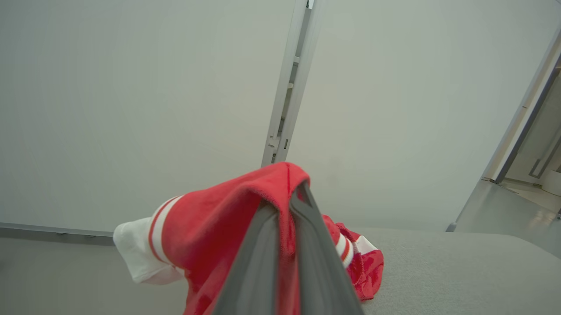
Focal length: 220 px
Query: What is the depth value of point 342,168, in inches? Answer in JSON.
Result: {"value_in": 32.4}
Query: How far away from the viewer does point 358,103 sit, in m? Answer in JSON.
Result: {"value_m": 0.735}
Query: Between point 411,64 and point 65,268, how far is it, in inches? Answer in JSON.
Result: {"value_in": 53.4}
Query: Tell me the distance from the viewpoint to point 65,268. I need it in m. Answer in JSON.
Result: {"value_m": 0.681}
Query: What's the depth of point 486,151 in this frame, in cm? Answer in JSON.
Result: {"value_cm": 90.0}
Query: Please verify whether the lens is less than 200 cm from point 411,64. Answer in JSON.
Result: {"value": true}
